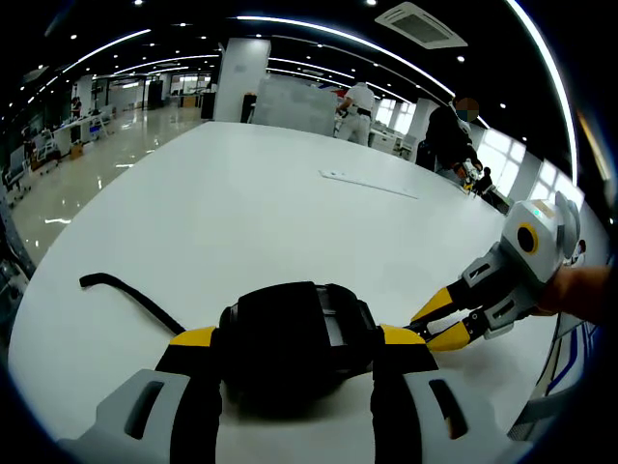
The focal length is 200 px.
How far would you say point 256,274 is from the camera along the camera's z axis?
19.7 cm

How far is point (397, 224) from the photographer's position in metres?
0.356

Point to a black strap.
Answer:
(131, 291)

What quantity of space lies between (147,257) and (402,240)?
363 mm

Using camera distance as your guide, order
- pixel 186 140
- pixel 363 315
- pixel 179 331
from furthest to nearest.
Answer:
pixel 186 140 > pixel 179 331 > pixel 363 315

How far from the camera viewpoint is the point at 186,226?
0.735ft

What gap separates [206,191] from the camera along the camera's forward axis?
0.972ft

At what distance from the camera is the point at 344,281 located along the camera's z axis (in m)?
0.216

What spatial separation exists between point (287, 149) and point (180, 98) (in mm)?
5804

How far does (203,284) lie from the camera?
170mm

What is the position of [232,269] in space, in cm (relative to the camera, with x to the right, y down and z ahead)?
(-7.3, 3.4, 19.4)

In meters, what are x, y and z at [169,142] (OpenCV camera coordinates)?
(-0.421, -0.286, 0.483)

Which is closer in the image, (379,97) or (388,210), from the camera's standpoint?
(388,210)

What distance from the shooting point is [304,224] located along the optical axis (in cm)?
28.5

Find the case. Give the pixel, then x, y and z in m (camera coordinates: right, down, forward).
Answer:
(294,338), at (-0.004, 0.041, 0.073)

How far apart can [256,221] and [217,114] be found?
4768 millimetres

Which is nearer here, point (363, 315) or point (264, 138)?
point (363, 315)

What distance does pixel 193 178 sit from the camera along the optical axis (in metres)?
0.324

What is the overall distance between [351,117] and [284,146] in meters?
1.992
